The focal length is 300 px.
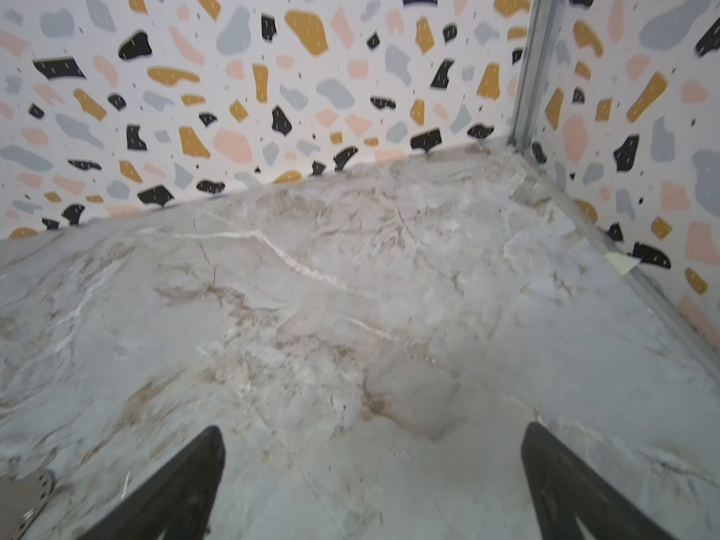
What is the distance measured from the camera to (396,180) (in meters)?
0.477

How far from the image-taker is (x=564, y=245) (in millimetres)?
338

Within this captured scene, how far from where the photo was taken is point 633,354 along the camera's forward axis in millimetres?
251

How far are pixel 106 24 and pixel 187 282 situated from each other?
328mm

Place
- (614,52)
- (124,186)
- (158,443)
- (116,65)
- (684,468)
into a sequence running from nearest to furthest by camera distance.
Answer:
(684,468), (158,443), (614,52), (116,65), (124,186)

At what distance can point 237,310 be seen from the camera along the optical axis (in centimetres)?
35.9

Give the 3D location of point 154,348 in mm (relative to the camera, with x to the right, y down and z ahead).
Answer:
(-225, 81, 344)

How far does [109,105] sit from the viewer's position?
46.4cm

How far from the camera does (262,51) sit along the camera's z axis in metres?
0.435

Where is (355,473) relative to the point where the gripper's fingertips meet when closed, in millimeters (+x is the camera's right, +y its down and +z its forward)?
(-8, 95, 138)

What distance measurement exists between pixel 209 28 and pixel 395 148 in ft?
1.019

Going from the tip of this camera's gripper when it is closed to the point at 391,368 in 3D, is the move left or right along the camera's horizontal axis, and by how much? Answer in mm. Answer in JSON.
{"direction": "right", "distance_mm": 25}

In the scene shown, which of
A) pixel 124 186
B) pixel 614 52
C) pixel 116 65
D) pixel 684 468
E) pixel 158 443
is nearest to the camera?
pixel 684 468

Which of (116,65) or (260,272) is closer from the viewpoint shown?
(260,272)

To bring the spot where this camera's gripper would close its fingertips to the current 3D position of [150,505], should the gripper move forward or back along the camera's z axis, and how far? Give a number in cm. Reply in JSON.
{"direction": "back", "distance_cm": 2.7}

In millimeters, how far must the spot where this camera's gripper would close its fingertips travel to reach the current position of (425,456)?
167

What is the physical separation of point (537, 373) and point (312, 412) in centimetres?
19.9

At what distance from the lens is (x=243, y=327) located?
0.341m

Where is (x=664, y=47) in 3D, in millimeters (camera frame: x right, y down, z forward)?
(304, -206, 285)

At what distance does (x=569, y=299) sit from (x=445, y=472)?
19.8cm

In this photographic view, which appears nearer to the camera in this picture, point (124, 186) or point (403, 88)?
point (403, 88)

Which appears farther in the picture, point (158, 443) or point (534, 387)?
point (158, 443)

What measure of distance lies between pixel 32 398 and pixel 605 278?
1.986 ft

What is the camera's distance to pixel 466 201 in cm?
41.7

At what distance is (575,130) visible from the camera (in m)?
0.419

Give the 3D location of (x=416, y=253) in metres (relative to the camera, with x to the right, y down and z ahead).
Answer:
(0.071, -0.019, 0.369)

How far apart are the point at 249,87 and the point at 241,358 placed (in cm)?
37.5
